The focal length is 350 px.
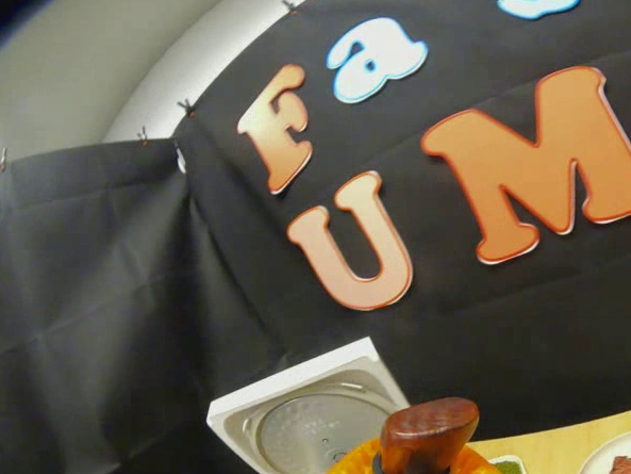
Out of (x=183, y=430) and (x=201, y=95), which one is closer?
(x=183, y=430)

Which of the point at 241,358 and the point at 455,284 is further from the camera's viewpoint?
the point at 241,358

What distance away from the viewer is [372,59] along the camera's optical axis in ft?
2.22

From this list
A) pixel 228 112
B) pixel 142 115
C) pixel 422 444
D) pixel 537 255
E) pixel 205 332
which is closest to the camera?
pixel 422 444

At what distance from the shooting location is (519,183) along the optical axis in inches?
20.70

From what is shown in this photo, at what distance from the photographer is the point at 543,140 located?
0.48 meters

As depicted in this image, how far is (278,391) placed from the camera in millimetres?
312

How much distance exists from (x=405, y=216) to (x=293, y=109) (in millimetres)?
447

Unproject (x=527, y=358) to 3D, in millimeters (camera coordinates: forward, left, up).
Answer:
(555, -422, -276)

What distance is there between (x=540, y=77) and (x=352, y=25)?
47.4 cm

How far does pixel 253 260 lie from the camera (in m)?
1.02

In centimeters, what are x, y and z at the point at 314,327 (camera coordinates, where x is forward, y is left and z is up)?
(92.3, 0.9, -28.1)

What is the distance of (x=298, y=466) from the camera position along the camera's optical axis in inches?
12.78

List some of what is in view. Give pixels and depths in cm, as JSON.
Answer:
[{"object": "cooker lid", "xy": [306, 424], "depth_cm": 32.2}, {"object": "plate", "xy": [595, 457], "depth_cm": 28.2}, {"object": "spoon", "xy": [428, 430], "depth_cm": 8.4}, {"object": "small dish", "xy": [512, 469], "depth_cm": 39.0}]

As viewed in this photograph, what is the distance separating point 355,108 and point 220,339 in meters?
0.76

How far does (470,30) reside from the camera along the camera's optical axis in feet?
1.73

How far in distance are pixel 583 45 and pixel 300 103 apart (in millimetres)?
662

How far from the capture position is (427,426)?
8.6 cm
